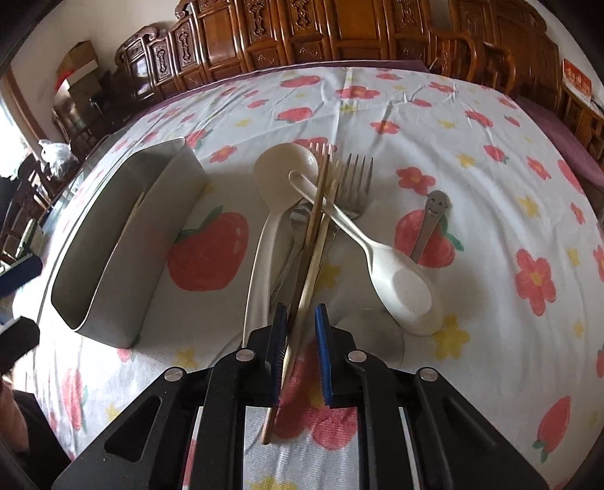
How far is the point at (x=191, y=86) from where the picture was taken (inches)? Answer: about 39.9 in
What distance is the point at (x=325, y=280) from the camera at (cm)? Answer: about 14.8 cm
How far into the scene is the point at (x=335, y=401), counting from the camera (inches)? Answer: about 2.6 in
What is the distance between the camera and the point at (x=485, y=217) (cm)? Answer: about 14.6 cm
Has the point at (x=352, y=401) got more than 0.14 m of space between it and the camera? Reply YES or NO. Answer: NO
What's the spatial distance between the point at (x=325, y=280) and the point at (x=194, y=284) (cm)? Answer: about 9.9 cm
